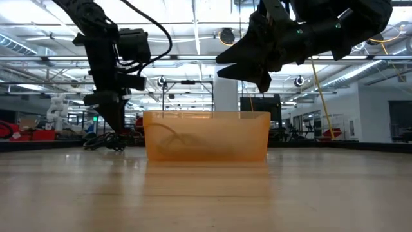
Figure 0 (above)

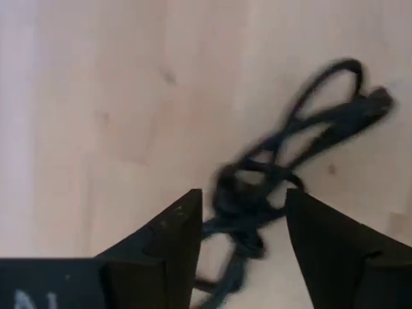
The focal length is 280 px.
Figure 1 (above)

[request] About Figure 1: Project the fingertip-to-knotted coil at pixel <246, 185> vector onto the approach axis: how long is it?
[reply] 1.1 in
